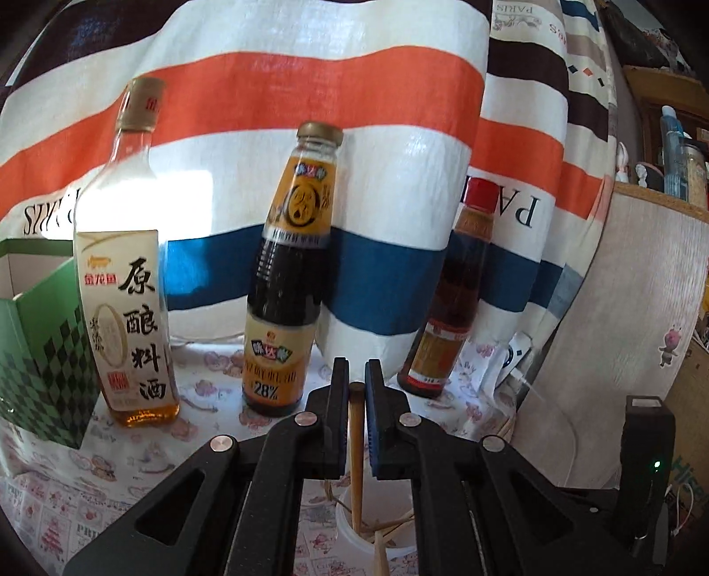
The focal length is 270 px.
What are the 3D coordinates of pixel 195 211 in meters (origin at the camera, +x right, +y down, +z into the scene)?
(-0.117, -0.063, 0.171)

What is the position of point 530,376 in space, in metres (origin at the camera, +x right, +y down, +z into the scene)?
(0.266, 0.121, 0.332)

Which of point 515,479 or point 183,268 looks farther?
point 183,268

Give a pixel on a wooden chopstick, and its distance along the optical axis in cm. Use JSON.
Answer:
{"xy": [355, 448], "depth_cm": 11.9}

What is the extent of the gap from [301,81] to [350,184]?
95 mm

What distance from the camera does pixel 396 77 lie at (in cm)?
13.5

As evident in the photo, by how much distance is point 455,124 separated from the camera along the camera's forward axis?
0.140 meters

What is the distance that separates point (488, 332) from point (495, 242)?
4.11 inches

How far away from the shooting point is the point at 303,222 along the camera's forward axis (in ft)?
0.574

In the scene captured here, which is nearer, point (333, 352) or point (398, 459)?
point (398, 459)

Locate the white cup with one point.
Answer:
(354, 535)

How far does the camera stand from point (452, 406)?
0.970 feet

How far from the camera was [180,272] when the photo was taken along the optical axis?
187 millimetres

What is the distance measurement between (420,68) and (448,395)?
0.341 metres

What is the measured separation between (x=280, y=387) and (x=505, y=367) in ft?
1.004

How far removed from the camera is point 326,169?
0.560 ft

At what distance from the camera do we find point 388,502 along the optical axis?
213 millimetres

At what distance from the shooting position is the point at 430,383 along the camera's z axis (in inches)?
11.75

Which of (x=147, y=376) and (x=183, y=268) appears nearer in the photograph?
(x=147, y=376)
